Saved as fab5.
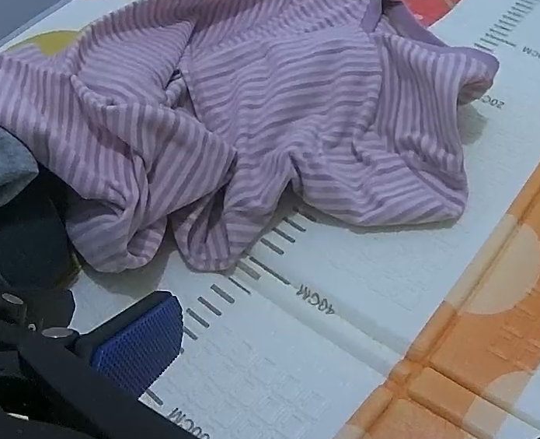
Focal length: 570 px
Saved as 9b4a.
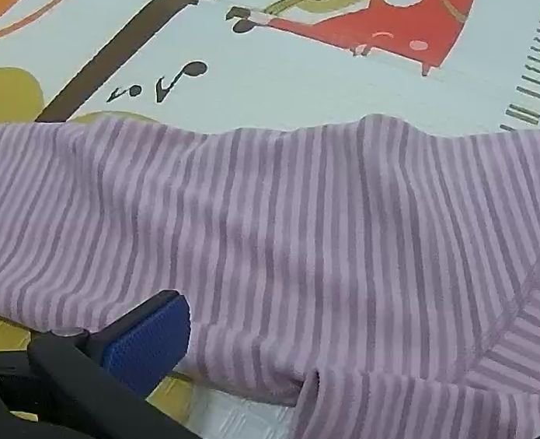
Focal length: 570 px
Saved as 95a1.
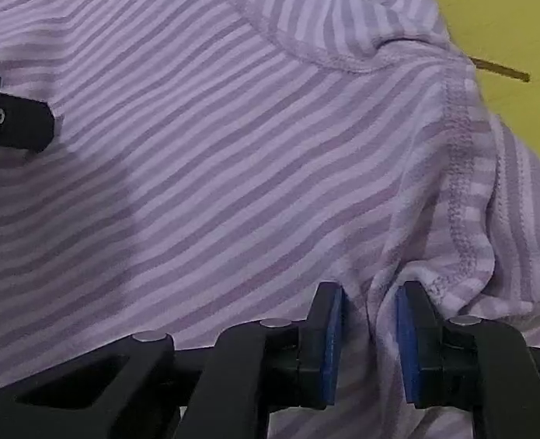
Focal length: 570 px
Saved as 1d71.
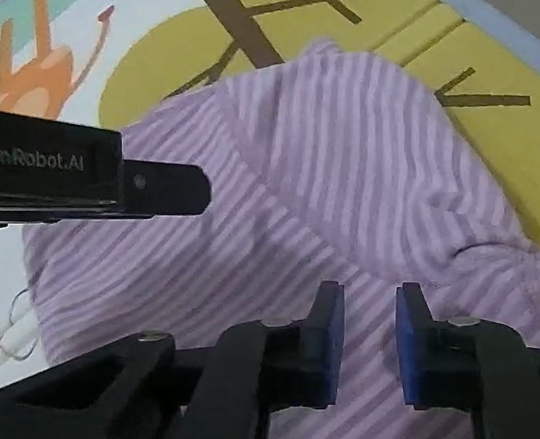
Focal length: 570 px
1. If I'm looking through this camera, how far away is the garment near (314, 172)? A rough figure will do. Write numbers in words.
ten inches
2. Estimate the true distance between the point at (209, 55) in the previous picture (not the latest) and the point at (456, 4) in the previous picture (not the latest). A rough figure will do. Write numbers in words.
four inches
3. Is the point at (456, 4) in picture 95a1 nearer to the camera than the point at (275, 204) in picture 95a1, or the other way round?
the point at (275, 204) in picture 95a1
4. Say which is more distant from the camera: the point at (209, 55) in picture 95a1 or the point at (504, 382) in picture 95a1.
the point at (209, 55) in picture 95a1
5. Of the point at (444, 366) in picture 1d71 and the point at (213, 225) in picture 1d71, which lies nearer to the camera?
the point at (444, 366) in picture 1d71
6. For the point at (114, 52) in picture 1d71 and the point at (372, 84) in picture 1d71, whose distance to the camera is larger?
the point at (114, 52) in picture 1d71
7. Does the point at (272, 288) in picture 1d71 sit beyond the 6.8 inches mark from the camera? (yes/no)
yes
